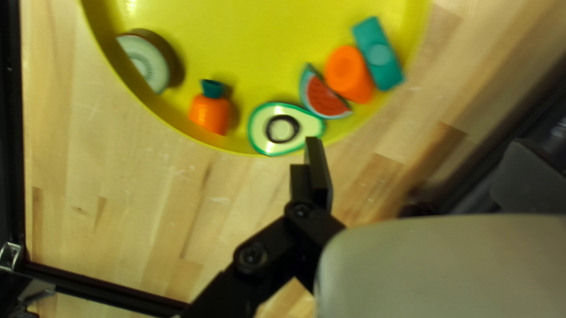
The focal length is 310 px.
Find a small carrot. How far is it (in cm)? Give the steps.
Pixel: (210, 112)
Edge pixels: (205, 128), (220, 82)
Size in pixels = sqrt((220 - 205)**2 + (128 - 82)**2) = 48 px
Real size ~ 4.0 cm
Depth = focal length * real size / size in pixels = 310 * 4.0 / 48 = 25.8 cm
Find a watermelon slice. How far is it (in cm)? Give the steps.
Pixel: (323, 97)
Edge pixels: (301, 78), (339, 118)
Size in pixels = sqrt((339 - 301)**2 + (118 - 78)**2) = 55 px
Real size ~ 4.7 cm
Depth = focal length * real size / size in pixels = 310 * 4.7 / 55 = 26.5 cm
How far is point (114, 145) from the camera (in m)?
0.316
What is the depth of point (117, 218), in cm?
37.1
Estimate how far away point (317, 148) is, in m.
0.130
